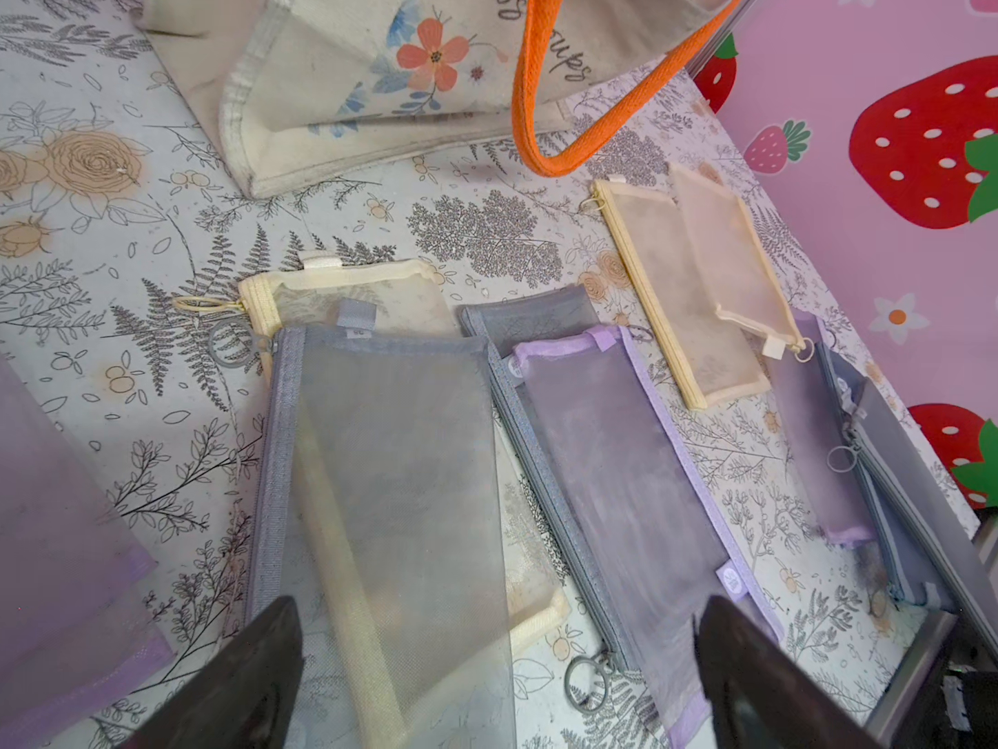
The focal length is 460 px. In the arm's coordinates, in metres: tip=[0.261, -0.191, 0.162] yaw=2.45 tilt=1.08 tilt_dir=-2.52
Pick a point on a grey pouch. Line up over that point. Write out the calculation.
Grey pouch: at (557, 313)
Spot straight below the gripper: (364, 639)
Gap right in the picture ≈ 0.116 m
Gap up in the picture ≈ 0.209 m
Picture right, in the arm's axes = (cos(yaw), sin(yaw)) = (cos(2.45), sin(2.45)) = (-0.770, 0.638)
Picture up, in the arm's axes = (-sin(yaw), cos(yaw)) = (-0.638, -0.770)
Move = gap right × picture right + gap up × picture up = 0.116 × (-0.770, 0.638) + 0.209 × (-0.638, -0.770) = (-0.223, -0.087) m
Goal = tip + move = (0.261, -0.191) + (-0.223, -0.087) = (0.038, -0.278) m
Length of the move = √((-0.223)² + (-0.087)²) = 0.239 m
Lined up before moving (within 0.02 m)? 0.239 ≥ 0.02, so no
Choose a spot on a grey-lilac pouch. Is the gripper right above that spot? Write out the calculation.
Grey-lilac pouch: at (668, 557)
Spot straight below the gripper: (364, 639)
Gap right in the picture ≈ 0.188 m
Gap up in the picture ≈ 0.044 m
Picture right, in the arm's axes = (cos(yaw), sin(yaw)) = (cos(2.45), sin(2.45)) = (-0.770, 0.638)
Picture up, in the arm's axes = (-sin(yaw), cos(yaw)) = (-0.638, -0.770)
Move = gap right × picture right + gap up × picture up = 0.188 × (-0.770, 0.638) + 0.044 × (-0.638, -0.770) = (-0.173, 0.086) m
Goal = tip + move = (0.261, -0.191) + (-0.173, 0.086) = (0.088, -0.105) m
Length of the move = √((-0.173)² + 0.086²) = 0.193 m
Lined up (within 0.02 m)? 0.193 ≥ 0.02, so no
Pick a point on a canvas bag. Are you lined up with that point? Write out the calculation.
Canvas bag: at (355, 43)
Spot straight below the gripper: (364, 639)
Gap right in the picture ≈ -0.063 m
Gap up in the picture ≈ 0.250 m
Picture right, in the arm's axes = (cos(yaw), sin(yaw)) = (cos(2.45), sin(2.45)) = (-0.770, 0.638)
Picture up, in the arm's axes = (-sin(yaw), cos(yaw)) = (-0.638, -0.770)
Move = gap right × picture right + gap up × picture up = -0.063 × (-0.770, 0.638) + 0.250 × (-0.638, -0.770) = (-0.111, -0.233) m
Goal = tip + move = (0.261, -0.191) + (-0.111, -0.233) = (0.150, -0.424) m
Length of the move = √((-0.111)² + (-0.233)²) = 0.258 m
Lined up (within 0.02 m)? 0.258 ≥ 0.02, so no
